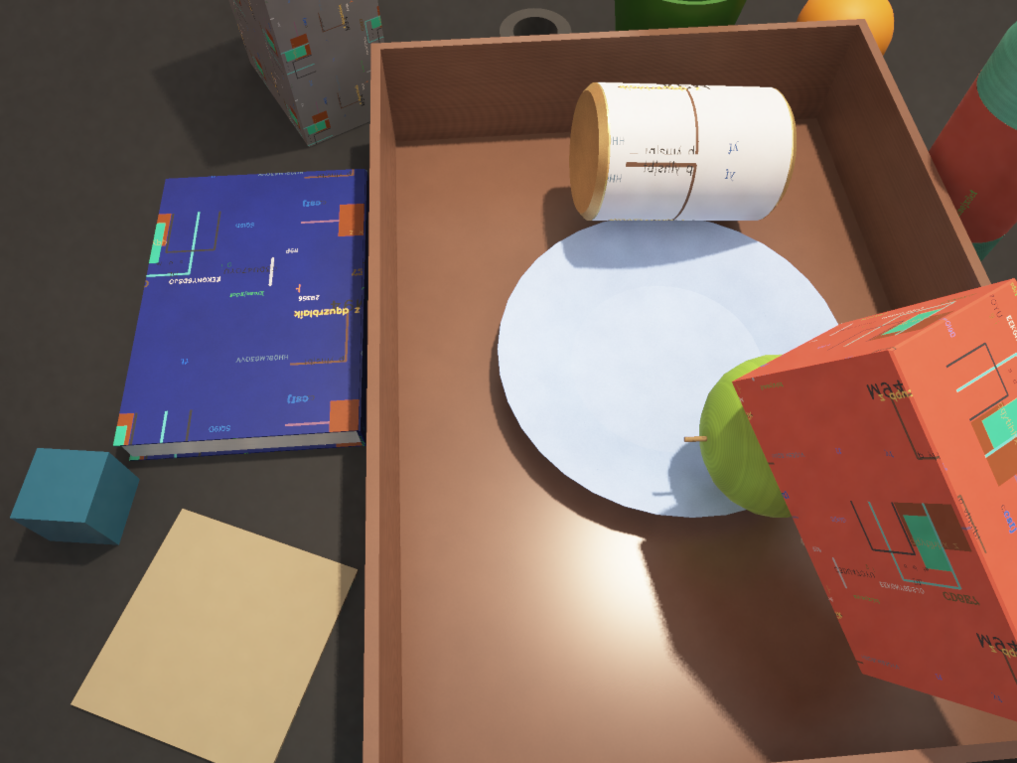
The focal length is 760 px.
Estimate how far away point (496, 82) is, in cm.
47.6
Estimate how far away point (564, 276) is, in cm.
44.0
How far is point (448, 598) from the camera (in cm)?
36.5
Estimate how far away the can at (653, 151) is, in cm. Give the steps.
True size ≈ 12.4 cm
Opposite edges: (569, 151), (796, 151)
Size in the image = 796 - 569 = 227 px
Distance = focal length * true size / size in the image = 760 * 12.4 / 227 = 41.5 cm
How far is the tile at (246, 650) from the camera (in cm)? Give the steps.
True size ≈ 9.7 cm
Opposite edges: (130, 600), (311, 679)
Size in the image = sqrt((311 - 130)^2 + (679 - 600)^2) = 197 px
Distance = focal length * true size / size in the image = 760 * 9.7 / 197 = 37.4 cm
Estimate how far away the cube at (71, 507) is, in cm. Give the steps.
True size ≈ 4.8 cm
Opposite edges: (61, 541), (89, 451)
Size in the image = sqrt((89 - 61)^2 + (541 - 451)^2) = 94 px
Distance = focal length * true size / size in the image = 760 * 4.8 / 94 = 38.8 cm
